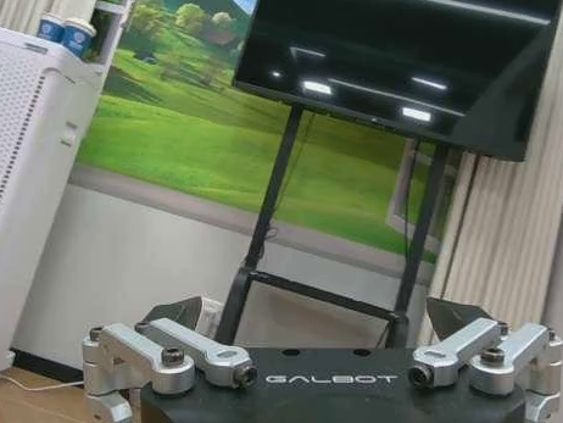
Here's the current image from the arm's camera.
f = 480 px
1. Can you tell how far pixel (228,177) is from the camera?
176 cm
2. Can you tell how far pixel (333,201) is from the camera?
173 cm
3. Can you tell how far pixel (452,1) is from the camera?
151 cm
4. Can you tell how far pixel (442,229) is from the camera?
169 cm
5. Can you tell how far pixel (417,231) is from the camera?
158 cm
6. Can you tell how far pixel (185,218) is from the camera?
176 cm
